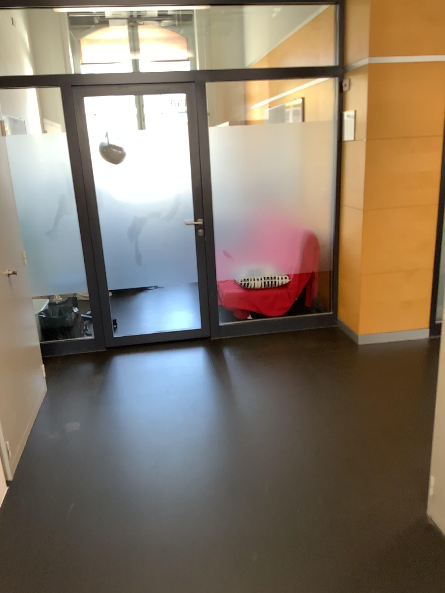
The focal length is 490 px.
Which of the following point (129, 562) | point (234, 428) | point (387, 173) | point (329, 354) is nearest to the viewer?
point (129, 562)

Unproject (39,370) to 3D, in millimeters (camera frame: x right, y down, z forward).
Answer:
(-1135, 503, 3066)

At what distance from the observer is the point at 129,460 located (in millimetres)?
2613

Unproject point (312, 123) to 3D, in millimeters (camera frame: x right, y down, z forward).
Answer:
(741, -1357, 3992)

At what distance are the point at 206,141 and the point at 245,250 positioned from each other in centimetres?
93

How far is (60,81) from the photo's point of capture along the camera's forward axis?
140 inches

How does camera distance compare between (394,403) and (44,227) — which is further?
(44,227)

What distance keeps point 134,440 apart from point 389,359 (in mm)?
2002

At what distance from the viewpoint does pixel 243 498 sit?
2.30m

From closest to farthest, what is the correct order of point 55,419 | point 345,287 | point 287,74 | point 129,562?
point 129,562
point 55,419
point 287,74
point 345,287

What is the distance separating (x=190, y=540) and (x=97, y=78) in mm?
3129

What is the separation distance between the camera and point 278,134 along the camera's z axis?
153 inches

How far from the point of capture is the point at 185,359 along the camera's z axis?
12.6ft

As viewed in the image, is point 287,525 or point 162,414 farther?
point 162,414

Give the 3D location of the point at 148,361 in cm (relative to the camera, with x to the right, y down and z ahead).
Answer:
(-57, 56, 384)

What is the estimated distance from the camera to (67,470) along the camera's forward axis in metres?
2.56

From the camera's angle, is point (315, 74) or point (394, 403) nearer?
point (394, 403)

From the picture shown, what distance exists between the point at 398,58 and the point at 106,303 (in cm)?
285

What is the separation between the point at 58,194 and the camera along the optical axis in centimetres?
377

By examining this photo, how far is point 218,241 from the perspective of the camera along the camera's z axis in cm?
405

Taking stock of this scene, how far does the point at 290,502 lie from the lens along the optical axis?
88.3 inches

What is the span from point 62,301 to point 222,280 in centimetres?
132

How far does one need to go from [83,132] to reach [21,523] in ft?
8.74
